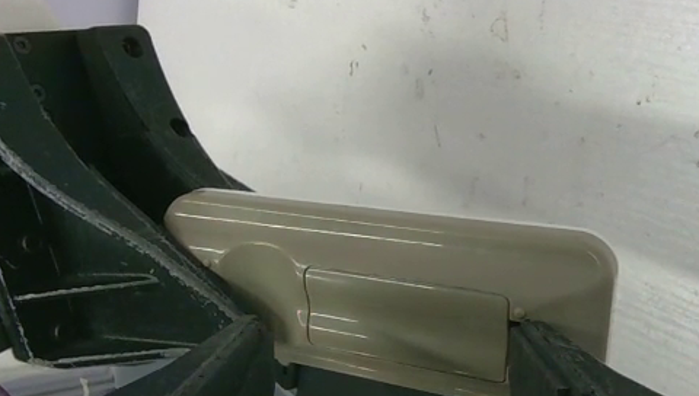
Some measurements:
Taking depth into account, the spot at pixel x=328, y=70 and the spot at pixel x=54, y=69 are 21.6 centimetres apart.
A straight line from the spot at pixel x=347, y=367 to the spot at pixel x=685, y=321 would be 14.2 centimetres long.
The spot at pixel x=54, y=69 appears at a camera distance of 21.8 centimetres.
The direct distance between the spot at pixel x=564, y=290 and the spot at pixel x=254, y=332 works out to 6.9 centimetres.
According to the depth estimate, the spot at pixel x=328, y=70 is 41.3 centimetres from the camera.
